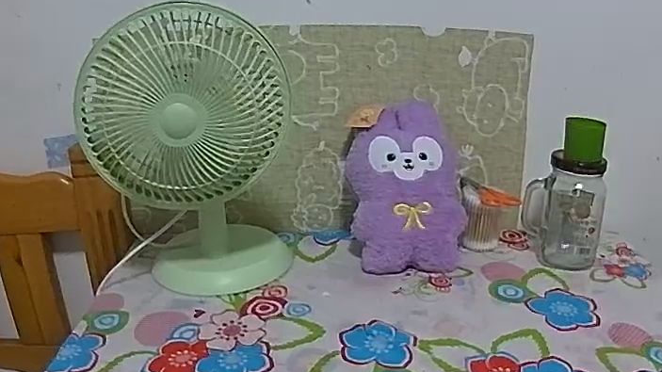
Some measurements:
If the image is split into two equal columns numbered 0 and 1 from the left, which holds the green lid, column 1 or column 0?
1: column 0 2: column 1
2: column 1
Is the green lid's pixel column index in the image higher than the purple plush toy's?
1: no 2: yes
2: yes
